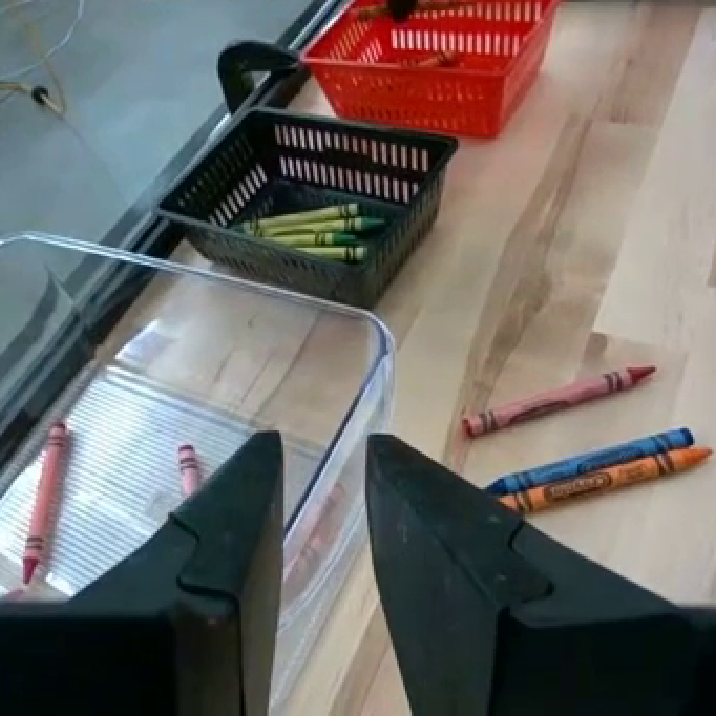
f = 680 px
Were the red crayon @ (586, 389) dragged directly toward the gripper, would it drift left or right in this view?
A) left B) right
A
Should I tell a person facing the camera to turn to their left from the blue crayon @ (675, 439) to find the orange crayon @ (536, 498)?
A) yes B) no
B
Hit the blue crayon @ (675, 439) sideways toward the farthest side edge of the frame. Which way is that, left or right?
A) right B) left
B
